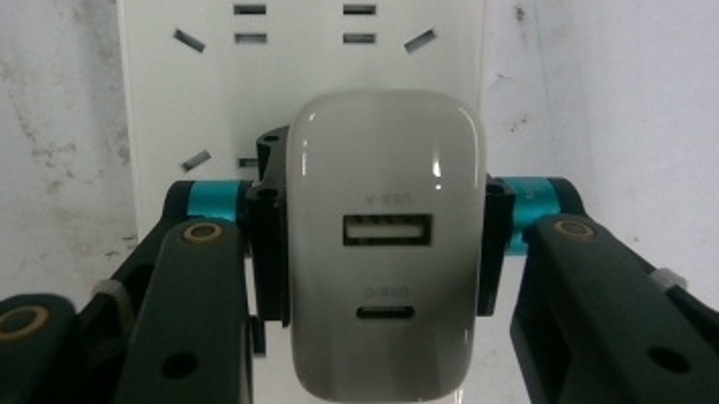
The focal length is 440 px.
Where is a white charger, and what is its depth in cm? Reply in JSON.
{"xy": [386, 248], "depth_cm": 8.2}
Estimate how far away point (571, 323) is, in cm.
6.2
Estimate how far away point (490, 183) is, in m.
0.094
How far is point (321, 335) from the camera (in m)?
0.085
